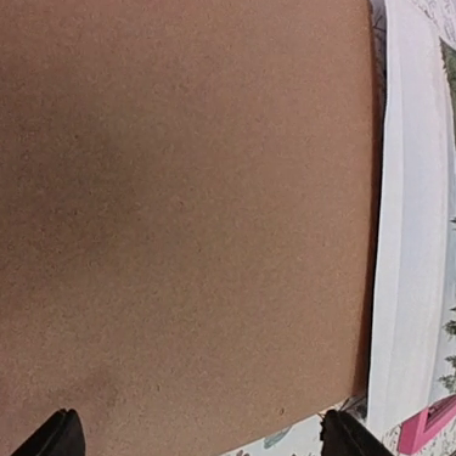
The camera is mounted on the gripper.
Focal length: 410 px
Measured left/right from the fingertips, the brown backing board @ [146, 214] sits 2.4 centimeters left.
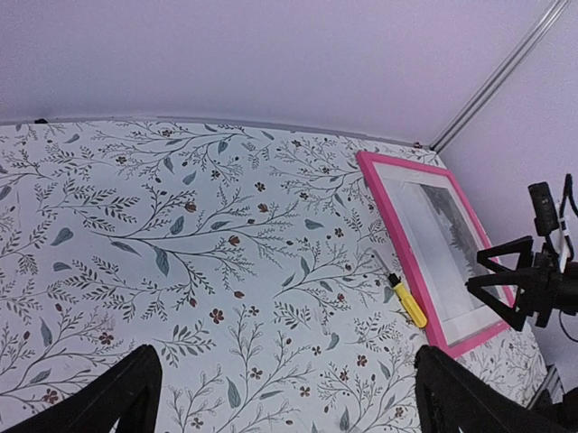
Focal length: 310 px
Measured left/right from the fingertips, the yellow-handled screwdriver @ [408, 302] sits 18.8 centimeters right.
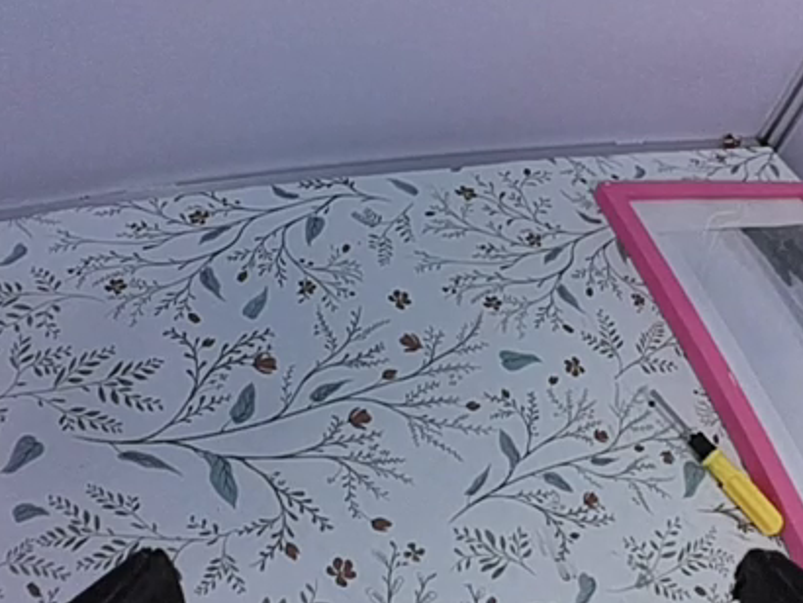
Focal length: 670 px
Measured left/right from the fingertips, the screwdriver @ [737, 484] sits 20.8 centimeters right.
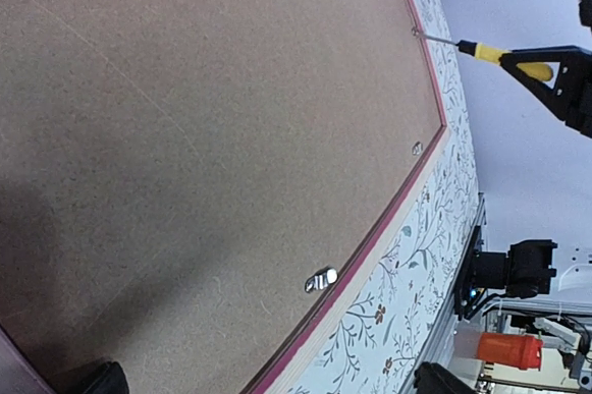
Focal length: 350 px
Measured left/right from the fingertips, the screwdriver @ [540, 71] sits 24.9 centimeters right.
